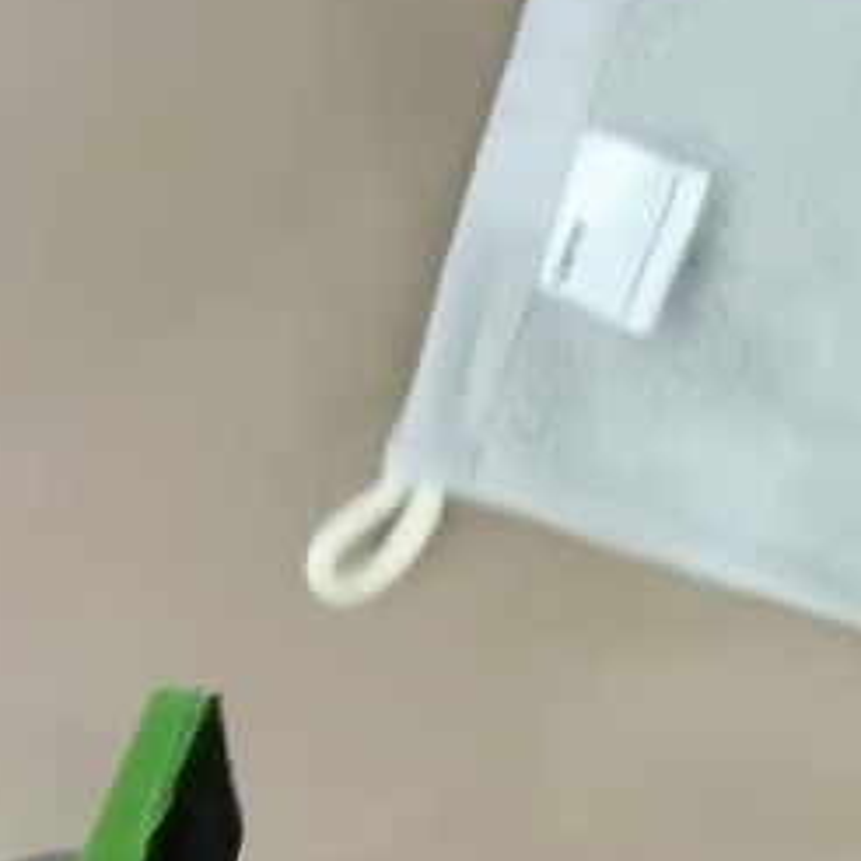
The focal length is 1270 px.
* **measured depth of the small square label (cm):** 24
